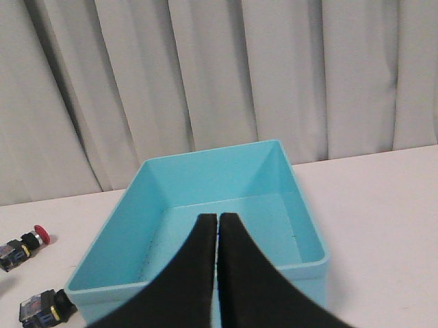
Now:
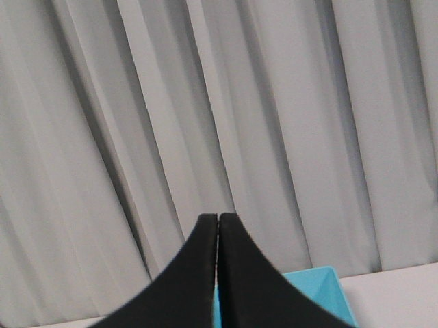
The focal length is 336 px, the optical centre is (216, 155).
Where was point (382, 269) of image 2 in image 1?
[328, 157]
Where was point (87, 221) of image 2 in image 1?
[11, 88]
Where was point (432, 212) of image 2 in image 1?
[387, 97]
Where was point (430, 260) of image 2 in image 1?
[377, 150]
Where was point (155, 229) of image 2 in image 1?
[92, 101]
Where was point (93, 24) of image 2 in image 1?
out of view
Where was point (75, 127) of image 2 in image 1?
out of view
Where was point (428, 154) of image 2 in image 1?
[393, 30]
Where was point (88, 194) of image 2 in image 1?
[11, 53]
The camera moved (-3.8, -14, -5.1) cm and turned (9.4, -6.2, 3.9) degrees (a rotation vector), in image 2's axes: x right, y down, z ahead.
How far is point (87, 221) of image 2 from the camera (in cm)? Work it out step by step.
Match in image 1: (11, 88)
Lens distortion: small
With the camera's turn undone = (11, 88) rotated by (-9.4, 6.2, -3.9) degrees = (59, 158)
Disparity in y = 158 - 221 = -63 px
Pixels from centre = 158 - 155 = 3 px
Depth = (focal length · move down - pixels from centre · move ahead) / disparity = (336 · (-14) - 3 · (-5.1)) / (-63) = (-4704 - (-15.3)) / (-63) = -4688.7 / (-63) = 74.4 cm
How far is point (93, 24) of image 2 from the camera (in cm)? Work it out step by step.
Match in image 1: out of view, so can't triangulate
Depth by eye ≈ 62.5 cm
